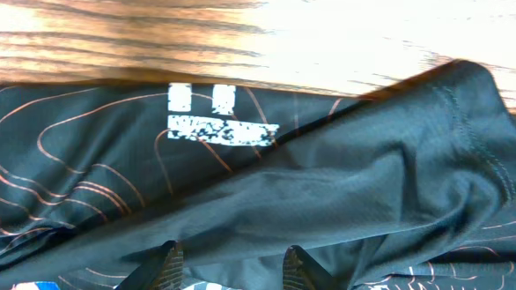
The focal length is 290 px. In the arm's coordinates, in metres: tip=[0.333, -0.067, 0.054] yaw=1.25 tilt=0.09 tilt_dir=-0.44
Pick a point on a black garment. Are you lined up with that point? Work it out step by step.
Black garment: pixel (379, 186)
Spot straight below the gripper: (234, 172)
Error right in the picture ≈ 0.071 m
Error up in the picture ≈ -0.006 m
Picture right, in the arm's axes = (cos(yaw), sin(yaw)) = (cos(1.25), sin(1.25)) = (0.315, 0.949)
Picture up, in the arm's axes = (-sin(yaw), cos(yaw)) = (-0.949, 0.315)
Move = error right × picture right + error up × picture up = 0.071 × (0.315, 0.949) + (-0.006) × (-0.949, 0.315) = (0.028, 0.065) m
Goal = tip + move = (0.333, -0.067) + (0.028, 0.065) = (0.361, -0.002) m
Length of the move = √(0.028² + 0.065²) = 0.071 m
Lined up (within 0.02 m)? 0.071 ≥ 0.02, so no
